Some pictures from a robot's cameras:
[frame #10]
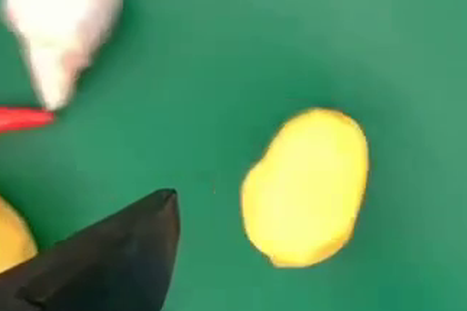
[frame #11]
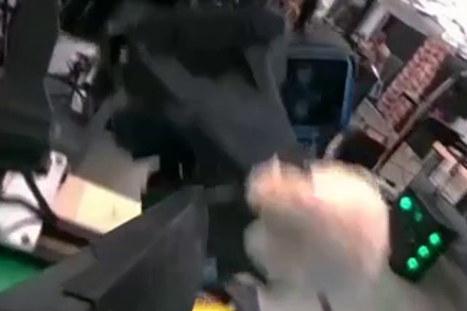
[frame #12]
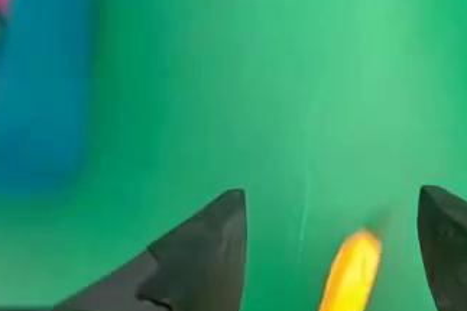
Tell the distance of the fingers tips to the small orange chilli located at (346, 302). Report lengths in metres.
About 0.068 metres from the small orange chilli located at (346, 302).
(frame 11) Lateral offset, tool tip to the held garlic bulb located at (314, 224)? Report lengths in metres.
0.002 metres left to line up with the held garlic bulb located at (314, 224).
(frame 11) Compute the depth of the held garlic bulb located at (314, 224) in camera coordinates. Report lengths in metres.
The camera is 0.124 metres from the held garlic bulb located at (314, 224).
